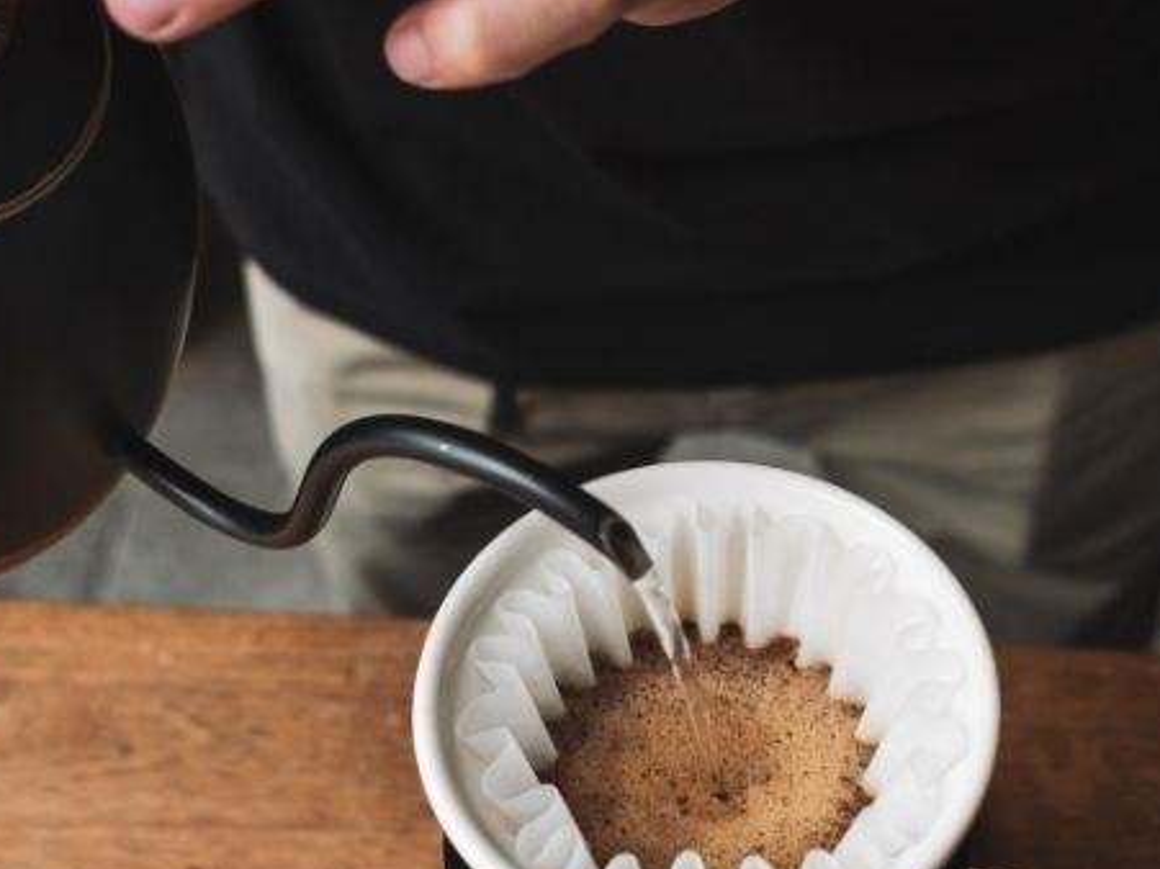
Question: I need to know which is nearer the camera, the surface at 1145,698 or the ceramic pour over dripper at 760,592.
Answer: The ceramic pour over dripper at 760,592.

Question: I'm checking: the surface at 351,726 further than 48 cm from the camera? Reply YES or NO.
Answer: YES

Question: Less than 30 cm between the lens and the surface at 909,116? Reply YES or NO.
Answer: NO

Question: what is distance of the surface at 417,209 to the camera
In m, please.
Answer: That's 0.888 m.

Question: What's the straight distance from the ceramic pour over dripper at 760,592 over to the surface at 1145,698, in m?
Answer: About 0.188 m, straight-line.

